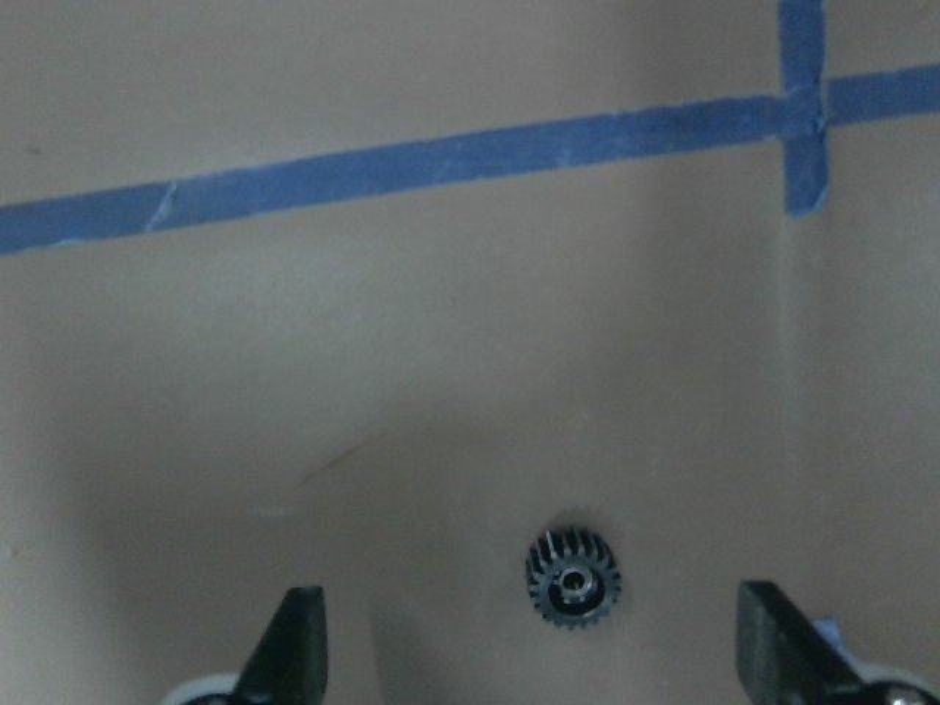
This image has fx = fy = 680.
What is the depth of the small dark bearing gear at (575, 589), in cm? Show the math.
Actual size ≈ 2.3 cm
Edge pixels: (565, 528), (582, 626)
Size in pixels = √((582 - 565)² + (626 - 528)²) = 99 px
Distance = focal length × actual size / size in pixels = 680 × 2.3 / 99 = 15.8 cm
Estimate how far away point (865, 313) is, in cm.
15.6
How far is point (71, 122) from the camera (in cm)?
14.3
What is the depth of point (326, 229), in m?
0.15
